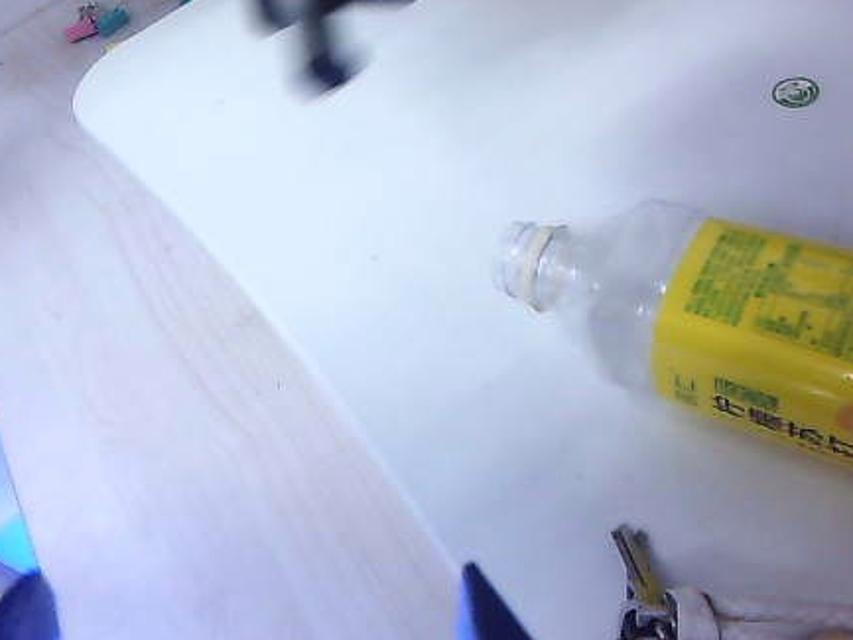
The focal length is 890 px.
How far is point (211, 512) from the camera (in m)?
0.41
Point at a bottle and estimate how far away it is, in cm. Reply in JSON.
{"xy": [822, 349], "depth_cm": 25.1}
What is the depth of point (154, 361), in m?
0.48
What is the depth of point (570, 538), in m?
0.30
